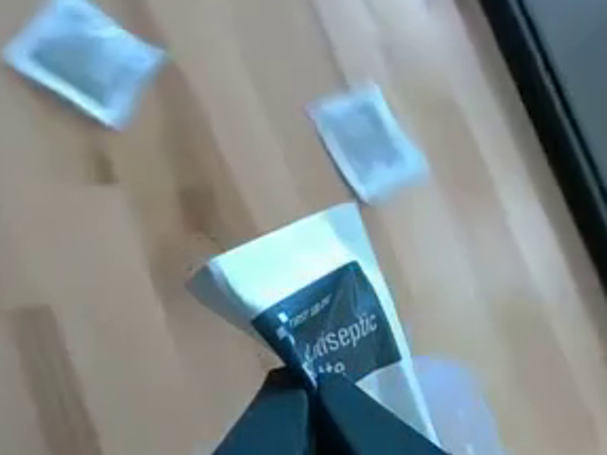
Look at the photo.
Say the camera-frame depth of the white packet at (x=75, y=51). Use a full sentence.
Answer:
The white packet at (x=75, y=51) appears at a camera distance of 31.4 centimetres.
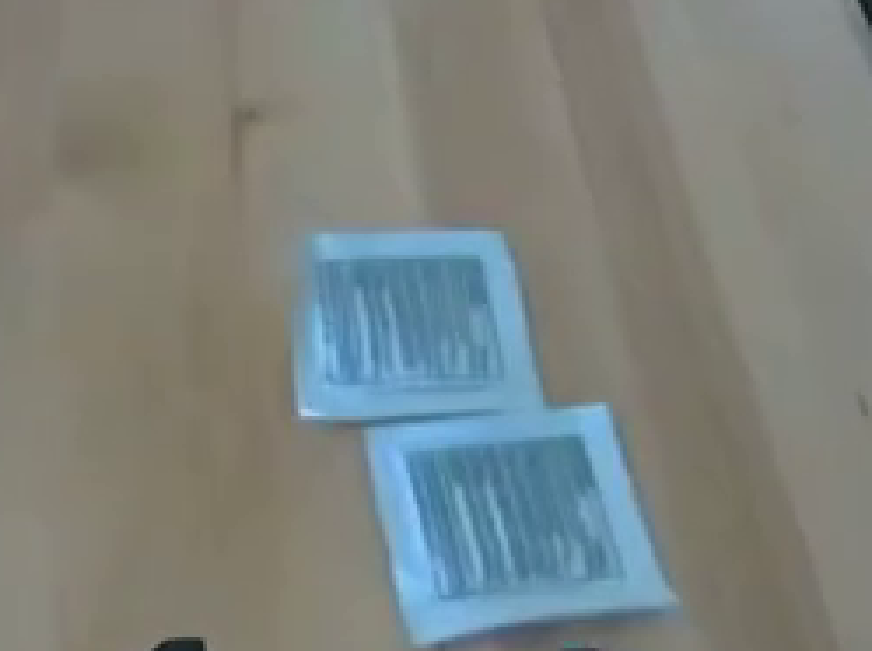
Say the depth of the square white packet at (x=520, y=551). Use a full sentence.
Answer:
The square white packet at (x=520, y=551) appears at a camera distance of 24.1 centimetres.
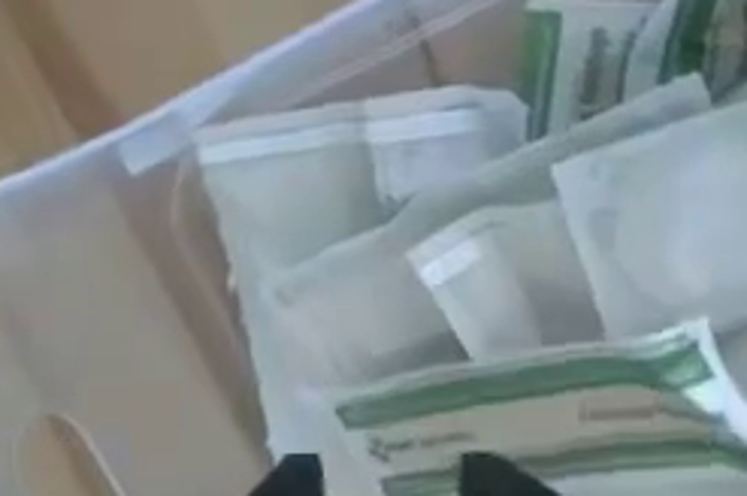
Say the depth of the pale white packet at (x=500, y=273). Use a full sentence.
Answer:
The pale white packet at (x=500, y=273) appears at a camera distance of 18.3 centimetres.
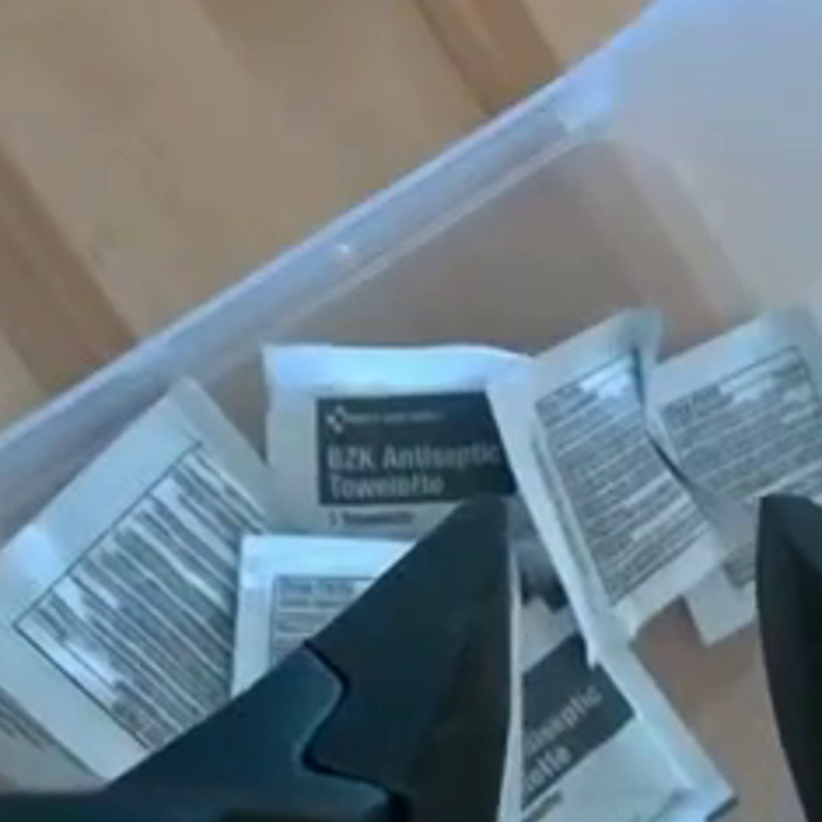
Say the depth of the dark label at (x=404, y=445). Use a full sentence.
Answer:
The dark label at (x=404, y=445) appears at a camera distance of 20.9 centimetres.
